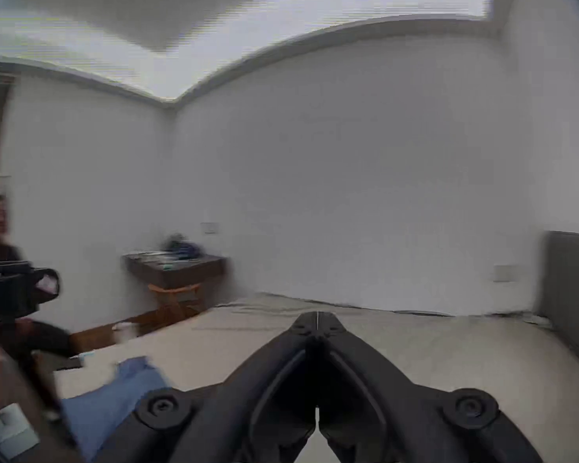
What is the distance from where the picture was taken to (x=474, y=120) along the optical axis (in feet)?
2.864

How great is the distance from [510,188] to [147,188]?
9.817 ft

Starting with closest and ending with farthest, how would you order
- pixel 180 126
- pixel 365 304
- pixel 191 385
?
pixel 191 385, pixel 365 304, pixel 180 126

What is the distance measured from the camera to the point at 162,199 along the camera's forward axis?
7.269 feet

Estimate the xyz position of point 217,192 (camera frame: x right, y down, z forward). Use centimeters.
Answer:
(-62.6, -32.9, 187.1)

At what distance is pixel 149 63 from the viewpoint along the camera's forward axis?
58.31 inches

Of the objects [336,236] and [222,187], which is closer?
[336,236]

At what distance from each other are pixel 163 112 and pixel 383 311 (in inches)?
113.67

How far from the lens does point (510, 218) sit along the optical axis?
0.813 metres

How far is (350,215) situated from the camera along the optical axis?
51.47 inches

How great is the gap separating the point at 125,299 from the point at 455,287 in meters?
2.695

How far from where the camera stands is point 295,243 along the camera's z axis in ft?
4.971

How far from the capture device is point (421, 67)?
0.987 metres

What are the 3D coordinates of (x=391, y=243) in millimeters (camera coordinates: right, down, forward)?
(580, 75, 1194)

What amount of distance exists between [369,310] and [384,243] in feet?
1.396

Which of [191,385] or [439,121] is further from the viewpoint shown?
[439,121]

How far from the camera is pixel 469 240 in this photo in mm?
954

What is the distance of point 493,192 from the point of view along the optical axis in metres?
0.861

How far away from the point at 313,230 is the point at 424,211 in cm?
69.6

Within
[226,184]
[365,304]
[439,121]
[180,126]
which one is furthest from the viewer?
[180,126]

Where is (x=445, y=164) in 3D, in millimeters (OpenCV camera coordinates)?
(859, -372, 997)

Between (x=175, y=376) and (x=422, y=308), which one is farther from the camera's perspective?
(x=422, y=308)

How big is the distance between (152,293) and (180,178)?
1238mm
